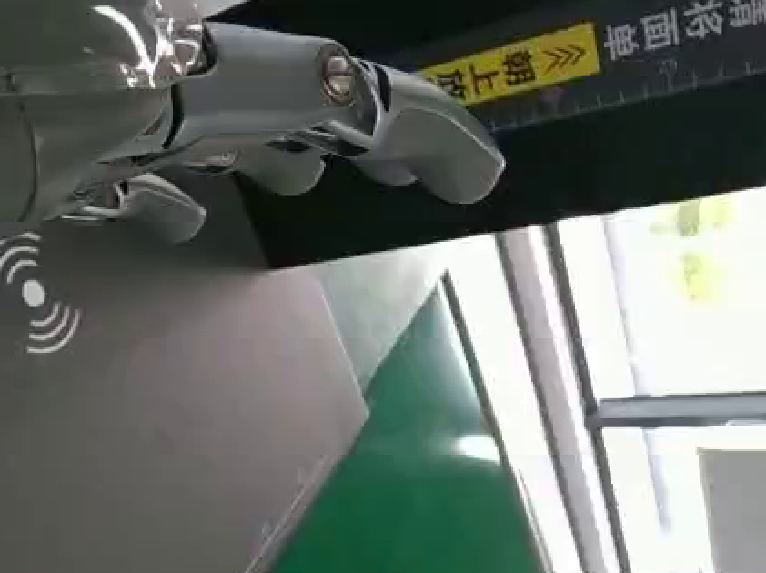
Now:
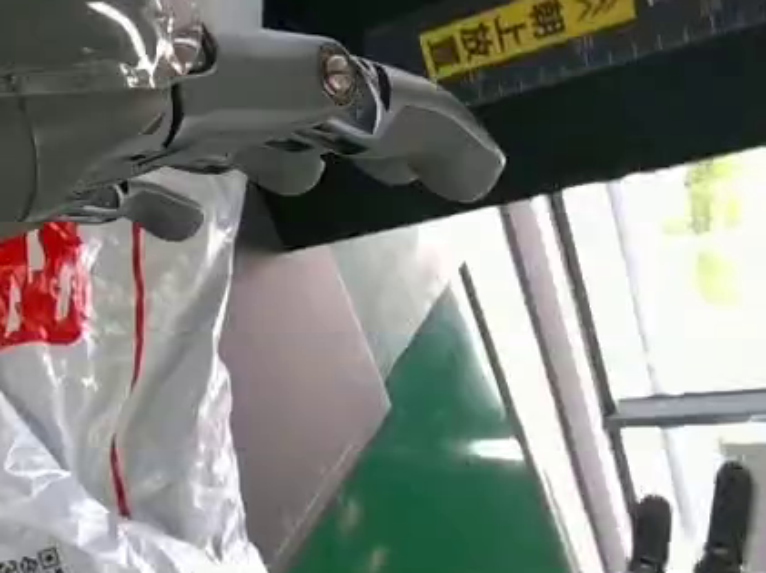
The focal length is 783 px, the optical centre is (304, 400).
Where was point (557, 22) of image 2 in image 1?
[528, 72]
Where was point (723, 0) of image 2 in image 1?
[678, 61]
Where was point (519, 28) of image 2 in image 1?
[492, 75]
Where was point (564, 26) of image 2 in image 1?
[535, 75]
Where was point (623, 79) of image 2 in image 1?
[587, 126]
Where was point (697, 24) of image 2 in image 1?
[656, 81]
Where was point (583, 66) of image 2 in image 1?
[553, 113]
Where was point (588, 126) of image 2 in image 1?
[555, 168]
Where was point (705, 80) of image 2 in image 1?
[662, 133]
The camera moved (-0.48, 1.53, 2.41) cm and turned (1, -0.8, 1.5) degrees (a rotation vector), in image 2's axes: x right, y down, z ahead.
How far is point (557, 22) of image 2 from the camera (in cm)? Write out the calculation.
Same point in image 1: (528, 72)
Lens distortion: small
Without the rotation = (528, 72) rotated by (-1, 0.8, -1.5) degrees = (530, 81)
Shift in y = 81 − 22 = 59 px
Pixels from centre = 81 − 400 = -319 px
Depth = (focal length × move down − pixels from centre × move ahead) ÷ shift = (783 × 1.53 − (-319) × 2.41) ÷ 59 = (1197.99 − (-768.79)) ÷ 59 = 1966.78 ÷ 59 = 33.3 cm
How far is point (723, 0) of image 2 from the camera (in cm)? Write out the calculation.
Same point in image 1: (678, 61)
Lens distortion: small
Without the rotation = (678, 61) rotated by (-1, 0.8, -1.5) degrees = (680, 65)
Shift in y = 65 − 0 = 65 px
Pixels from centre = 65 − 400 = -335 px
Depth = (focal length × move down − pixels from centre × move ahead) ÷ shift = (783 × 1.53 − (-335) × 2.41) ÷ 65 = (1197.99 − (-807.35)) ÷ 65 = 2005.34 ÷ 65 = 30.9 cm
